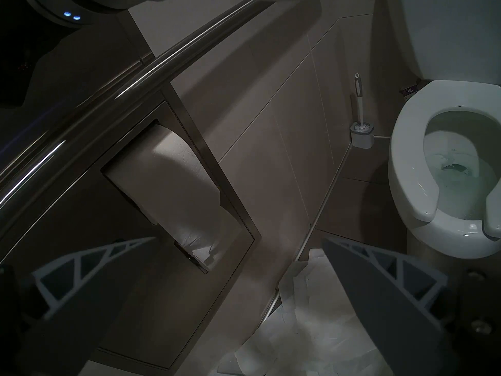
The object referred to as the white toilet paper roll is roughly 23 centimetres long.
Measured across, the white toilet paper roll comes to 13 centimetres.
